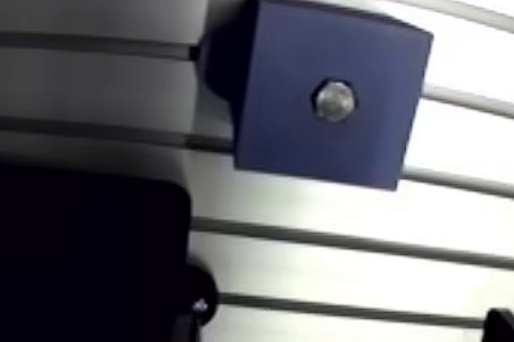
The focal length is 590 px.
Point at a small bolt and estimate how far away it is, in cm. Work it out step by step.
Location: (335, 96)
Edge pixels: (335, 81), (335, 122)
Apparent span = 122 - 81 = 41 px
True span ≈ 1.7 cm
Depth = focal length · true span / apparent span = 590 · 1.7 / 41 = 24.5 cm
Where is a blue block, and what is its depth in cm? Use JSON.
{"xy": [297, 44], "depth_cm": 22.3}
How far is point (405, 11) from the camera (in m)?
0.280
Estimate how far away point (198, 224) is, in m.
0.346
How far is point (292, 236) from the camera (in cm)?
35.6
